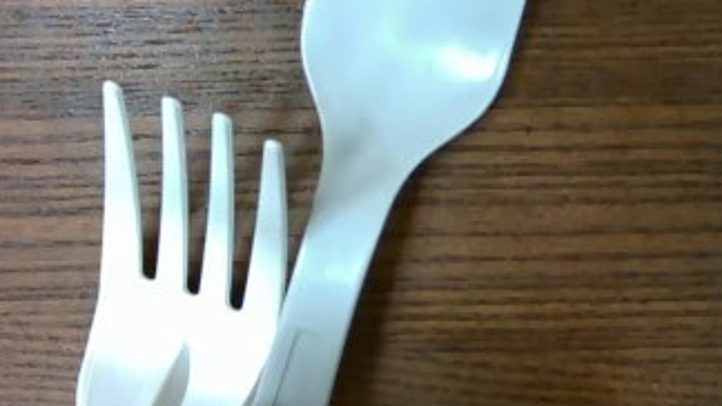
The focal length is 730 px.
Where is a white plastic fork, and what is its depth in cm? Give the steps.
Location: (179, 346)
Endpoints: (98, 303), (277, 318)
Apparent size = √((277 − 98)² + (318 − 303)²) = 180 px
True size ≈ 2.7 cm
Distance from the camera = focal length × true size ÷ apparent size = 730 × 2.7 ÷ 180 = 11.0 cm
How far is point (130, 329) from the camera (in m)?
0.105
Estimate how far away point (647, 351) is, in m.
0.106
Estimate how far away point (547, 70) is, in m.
0.100
